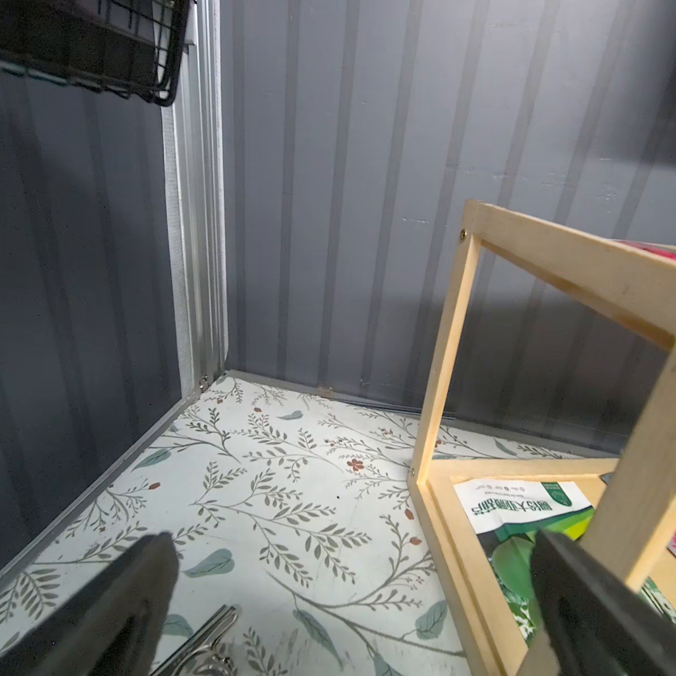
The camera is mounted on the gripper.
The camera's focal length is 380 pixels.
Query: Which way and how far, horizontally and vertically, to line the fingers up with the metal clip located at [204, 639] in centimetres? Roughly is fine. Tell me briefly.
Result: Jog 8 centimeters left and 16 centimeters down.
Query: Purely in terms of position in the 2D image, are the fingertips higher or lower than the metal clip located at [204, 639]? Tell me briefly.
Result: In the 2D image, the fingertips appear higher than the metal clip located at [204, 639].
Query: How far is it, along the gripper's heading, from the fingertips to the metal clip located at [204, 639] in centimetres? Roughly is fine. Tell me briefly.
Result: Still 6 centimeters.
